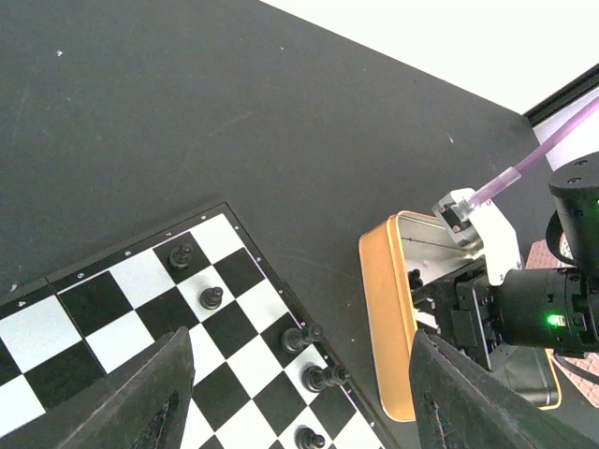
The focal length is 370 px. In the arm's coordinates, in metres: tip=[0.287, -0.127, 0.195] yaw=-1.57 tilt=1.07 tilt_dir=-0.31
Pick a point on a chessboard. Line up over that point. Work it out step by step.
Chessboard: at (73, 325)
Going straight down, the gripper lands at: (163, 404)
Error right in the image ≈ -0.064 m
Error up in the image ≈ 0.039 m
Image right, in the arm's axes = (cos(yaw), sin(yaw)) = (cos(-1.57), sin(-1.57)) = (0.001, -1.000)
Image up, in the arm's axes = (-sin(yaw), cos(yaw)) = (1.000, 0.001)
Move = error right * image right + error up * image up = -0.064 * (0.001, -1.000) + 0.039 * (1.000, 0.001) = (0.039, 0.064) m
Target = tip + move = (0.287, -0.127) + (0.039, 0.064) = (0.326, -0.063) m
Length of the move = sqrt(0.039^2 + 0.064^2) = 0.075 m
Lined up already (within 0.02 m)? 0.075 >= 0.02, so no
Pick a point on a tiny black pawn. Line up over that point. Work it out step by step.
Tiny black pawn: at (211, 298)
Going straight down, the gripper lands at: (163, 404)
Error right in the image ≈ 0.014 m
Error up in the image ≈ 0.066 m
Image right, in the arm's axes = (cos(yaw), sin(yaw)) = (cos(-1.57), sin(-1.57)) = (0.001, -1.000)
Image up, in the arm's axes = (-sin(yaw), cos(yaw)) = (1.000, 0.001)
Move = error right * image right + error up * image up = 0.014 * (0.001, -1.000) + 0.066 * (1.000, 0.001) = (0.066, -0.014) m
Target = tip + move = (0.287, -0.127) + (0.066, -0.014) = (0.353, -0.141) m
Length of the move = sqrt(0.066^2 + (-0.014)^2) = 0.067 m
Lined up already (within 0.02 m)? 0.067 >= 0.02, so no
